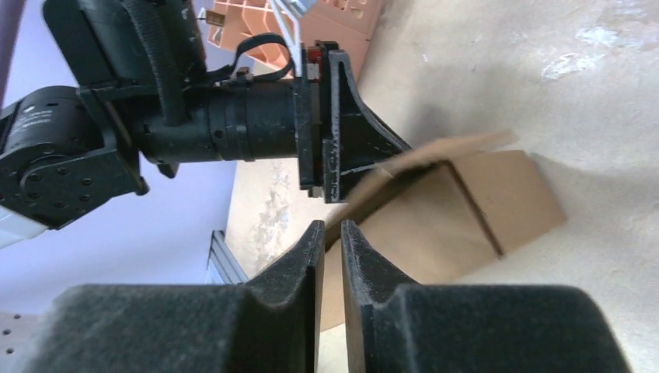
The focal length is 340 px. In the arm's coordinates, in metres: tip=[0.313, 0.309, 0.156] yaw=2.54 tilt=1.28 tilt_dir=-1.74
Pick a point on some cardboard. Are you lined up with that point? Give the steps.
Cardboard: at (454, 202)
Going straight down, the gripper lands at: (411, 229)
Offset right in the picture ≈ 0.027 m
Offset up in the picture ≈ 0.011 m
Picture right, in the arm's axes = (cos(yaw), sin(yaw)) = (cos(2.54), sin(2.54)) = (-0.824, 0.566)
Picture up, in the arm's axes = (-sin(yaw), cos(yaw)) = (-0.566, -0.824)
Move = offset right × picture right + offset up × picture up = 0.027 × (-0.824, 0.566) + 0.011 × (-0.566, -0.824) = (-0.028, 0.006) m
New position = tip + move = (0.313, 0.309) + (-0.028, 0.006) = (0.285, 0.315) m
Length of the move = √((-0.028)² + 0.006²) = 0.029 m
Lined up (within 0.02 m)? 0.029 ≥ 0.02, so no
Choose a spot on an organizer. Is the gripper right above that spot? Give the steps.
Organizer: at (339, 21)
Going straight down, the gripper lands at: (411, 229)
Offset right in the picture ≈ -0.119 m
Offset up in the picture ≈ 0.209 m
Picture right, in the arm's axes = (cos(yaw), sin(yaw)) = (cos(2.54), sin(2.54)) = (-0.824, 0.566)
Picture up, in the arm's axes = (-sin(yaw), cos(yaw)) = (-0.566, -0.824)
Move = offset right × picture right + offset up × picture up = -0.119 × (-0.824, 0.566) + 0.209 × (-0.566, -0.824) = (-0.020, -0.240) m
New position = tip + move = (0.313, 0.309) + (-0.020, -0.240) = (0.293, 0.069) m
Length of the move = √((-0.020)² + (-0.240)²) = 0.241 m
Lined up (within 0.02 m)? 0.241 ≥ 0.02, so no
